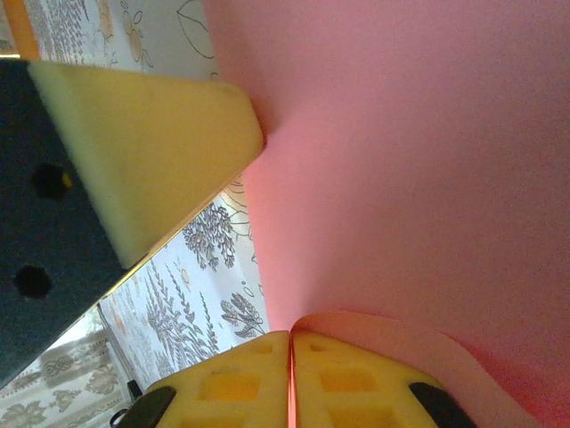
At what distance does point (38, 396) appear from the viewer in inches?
23.91

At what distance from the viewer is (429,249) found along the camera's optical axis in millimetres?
58

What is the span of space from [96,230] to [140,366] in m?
0.393

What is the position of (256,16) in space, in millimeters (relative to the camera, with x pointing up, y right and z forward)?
(44, -7, 77)

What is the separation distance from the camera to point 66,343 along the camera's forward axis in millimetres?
616

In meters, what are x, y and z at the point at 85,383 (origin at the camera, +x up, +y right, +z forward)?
(-0.322, -0.384, 0.651)

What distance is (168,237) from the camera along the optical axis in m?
0.067

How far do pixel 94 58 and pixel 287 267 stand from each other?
17.9 centimetres

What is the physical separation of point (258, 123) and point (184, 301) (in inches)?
5.00

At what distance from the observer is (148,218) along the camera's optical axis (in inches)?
2.37

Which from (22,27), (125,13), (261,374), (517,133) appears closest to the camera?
(517,133)

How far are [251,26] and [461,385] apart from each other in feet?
0.276

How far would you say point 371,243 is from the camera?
0.221 ft

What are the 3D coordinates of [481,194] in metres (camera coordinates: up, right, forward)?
(0.003, 0.028, 0.049)

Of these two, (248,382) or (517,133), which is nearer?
(517,133)

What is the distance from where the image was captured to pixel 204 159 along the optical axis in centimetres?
6.9

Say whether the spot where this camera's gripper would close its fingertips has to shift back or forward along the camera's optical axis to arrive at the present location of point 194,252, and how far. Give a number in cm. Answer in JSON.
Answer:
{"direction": "forward", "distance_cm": 5.5}

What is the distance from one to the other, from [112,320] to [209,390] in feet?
1.592

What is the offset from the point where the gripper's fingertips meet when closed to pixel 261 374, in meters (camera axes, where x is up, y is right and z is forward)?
(0.004, -0.006, -0.025)

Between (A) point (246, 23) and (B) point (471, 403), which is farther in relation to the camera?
(A) point (246, 23)

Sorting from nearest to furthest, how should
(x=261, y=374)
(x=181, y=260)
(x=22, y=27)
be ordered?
(x=261, y=374), (x=181, y=260), (x=22, y=27)

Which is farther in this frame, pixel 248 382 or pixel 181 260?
pixel 181 260

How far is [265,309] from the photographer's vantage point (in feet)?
0.362

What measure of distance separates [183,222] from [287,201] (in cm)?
2.8

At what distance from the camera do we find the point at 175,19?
4.21 inches

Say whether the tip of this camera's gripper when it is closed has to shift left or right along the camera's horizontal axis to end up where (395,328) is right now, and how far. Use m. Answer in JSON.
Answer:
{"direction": "right", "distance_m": 0.020}

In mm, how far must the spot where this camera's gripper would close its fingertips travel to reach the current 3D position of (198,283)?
75
